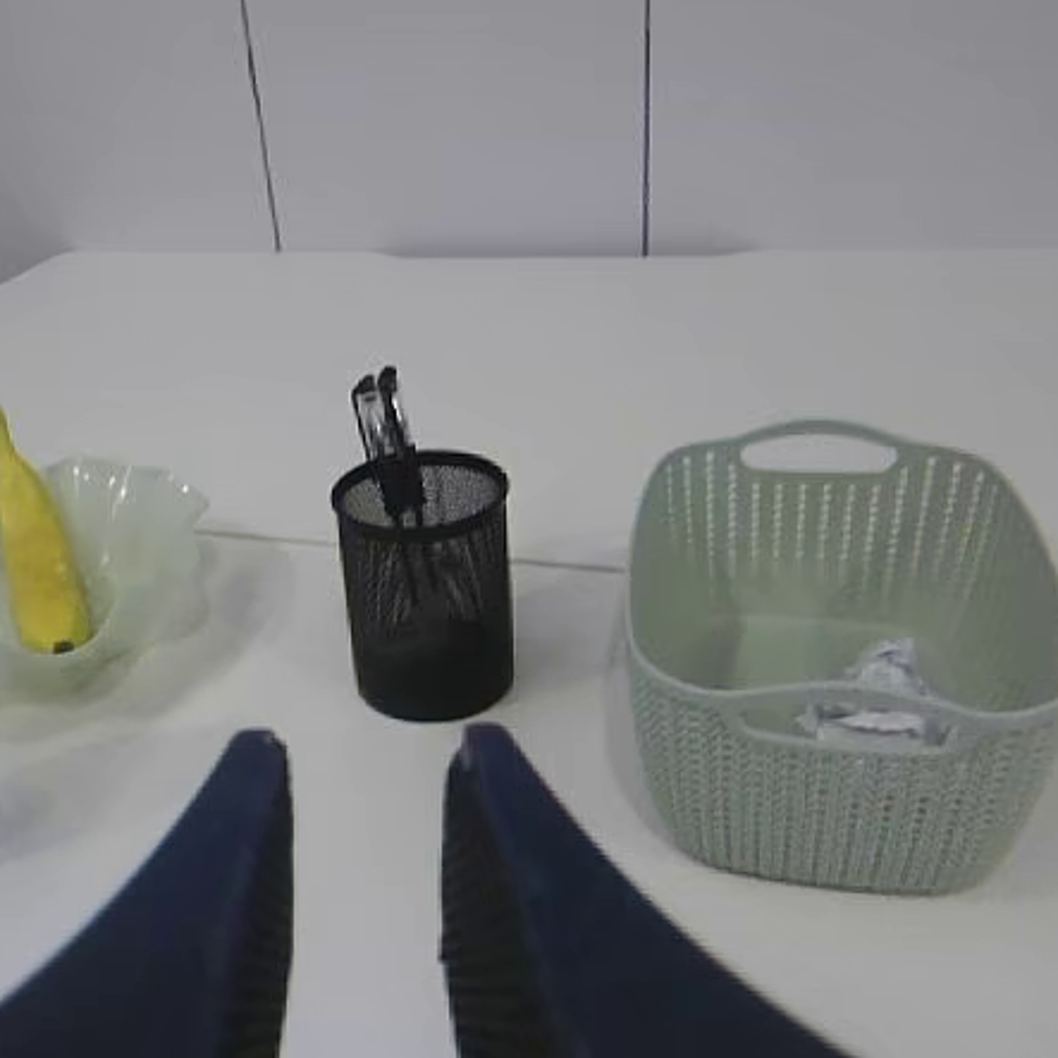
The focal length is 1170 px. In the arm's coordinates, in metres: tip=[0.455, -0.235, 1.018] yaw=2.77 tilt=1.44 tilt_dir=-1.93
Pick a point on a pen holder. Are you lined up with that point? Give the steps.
Pen holder: at (426, 583)
Going straight down, the gripper lands: below the image
Offset right in the image ~ 0.018 m
Offset up in the image ~ 0.332 m
Image right, in the arm's axes = (cos(yaw), sin(yaw)) = (cos(2.77), sin(2.77)) = (-0.932, 0.363)
Image up, in the arm's axes = (-sin(yaw), cos(yaw)) = (-0.363, -0.932)
Move = offset right * image right + offset up * image up = 0.018 * (-0.932, 0.363) + 0.332 * (-0.363, -0.932) = (-0.137, -0.303) m
New position = tip + move = (0.455, -0.235) + (-0.137, -0.303) = (0.318, -0.538) m
Distance to move = sqrt((-0.137)**2 + (-0.303)**2) = 0.333 m
Lined up (within 0.02 m)? 0.333 >= 0.02, so no
